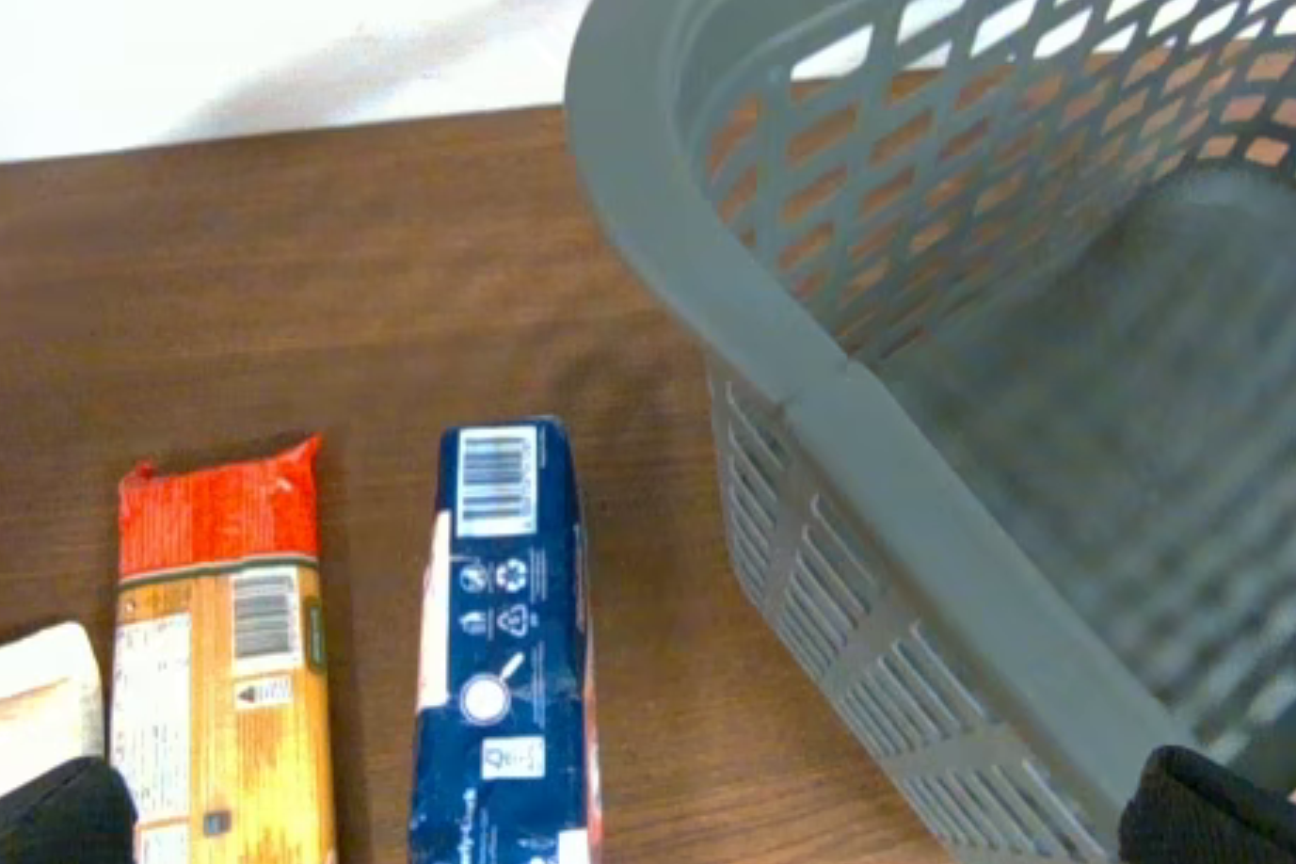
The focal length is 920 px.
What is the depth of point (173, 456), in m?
0.446
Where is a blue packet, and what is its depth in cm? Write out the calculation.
Position in the image: (506, 825)
Edge pixels: (419, 704), (591, 704)
Apparent span = 591 - 419 = 172 px
Real span ~ 6.2 cm
Distance = focal length * real span / apparent span = 920 * 6.2 / 172 = 33.2 cm
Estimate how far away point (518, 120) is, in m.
0.529
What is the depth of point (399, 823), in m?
0.381
